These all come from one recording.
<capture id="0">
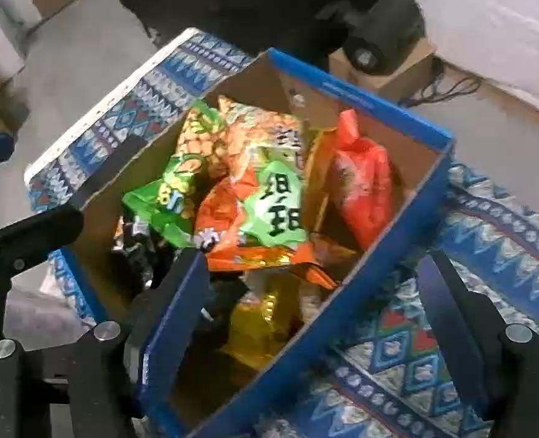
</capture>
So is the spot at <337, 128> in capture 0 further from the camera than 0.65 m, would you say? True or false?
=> False
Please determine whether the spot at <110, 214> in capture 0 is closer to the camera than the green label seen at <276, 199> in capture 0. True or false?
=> False
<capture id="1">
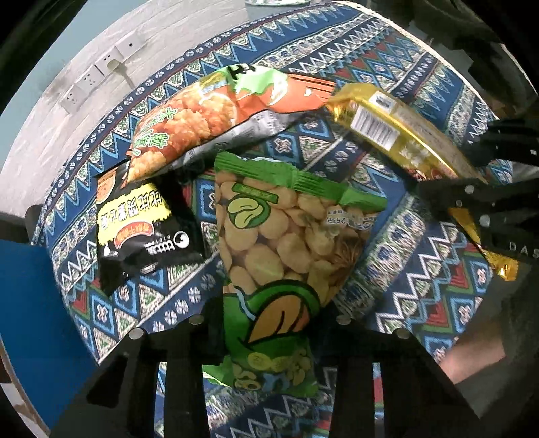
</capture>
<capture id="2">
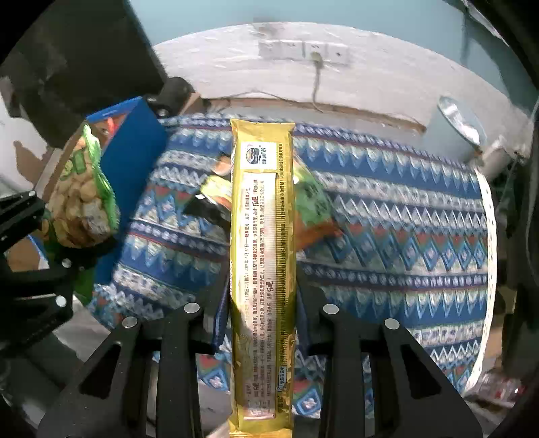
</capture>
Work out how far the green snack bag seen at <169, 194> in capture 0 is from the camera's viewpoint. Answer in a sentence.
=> The range from the camera to the green snack bag seen at <169, 194> in capture 0 is 0.340 m.
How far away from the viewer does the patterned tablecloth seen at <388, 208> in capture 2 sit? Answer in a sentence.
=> The range from the camera to the patterned tablecloth seen at <388, 208> in capture 2 is 0.257 m.
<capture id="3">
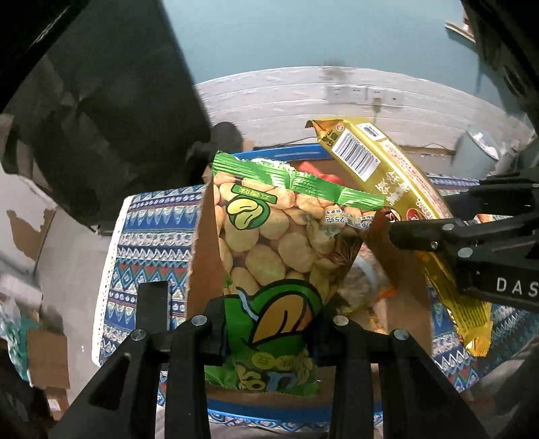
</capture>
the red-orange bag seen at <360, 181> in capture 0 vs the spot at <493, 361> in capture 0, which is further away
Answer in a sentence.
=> In terms of distance to the camera, between the red-orange bag seen at <360, 181> in capture 0 and the spot at <493, 361> in capture 0 the larger belongs to the red-orange bag seen at <360, 181> in capture 0.
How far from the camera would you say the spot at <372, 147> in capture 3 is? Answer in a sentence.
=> The distance from the camera to the spot at <372, 147> in capture 3 is 0.115 m.
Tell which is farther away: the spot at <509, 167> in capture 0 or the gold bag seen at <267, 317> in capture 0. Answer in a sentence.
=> Of the spot at <509, 167> in capture 0 and the gold bag seen at <267, 317> in capture 0, the more distant from the viewpoint is the spot at <509, 167> in capture 0.
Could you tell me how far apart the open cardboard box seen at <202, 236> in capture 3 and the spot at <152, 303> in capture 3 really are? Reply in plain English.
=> Straight-line distance, the open cardboard box seen at <202, 236> in capture 3 to the spot at <152, 303> in capture 3: 0.195 m.
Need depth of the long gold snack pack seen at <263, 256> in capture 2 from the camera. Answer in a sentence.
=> From the lens, the long gold snack pack seen at <263, 256> in capture 2 is about 0.095 m away.
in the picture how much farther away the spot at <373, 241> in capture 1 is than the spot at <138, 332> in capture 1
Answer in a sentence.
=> The depth gap between the spot at <138, 332> in capture 1 and the farther spot at <373, 241> in capture 1 is 0.074 m.
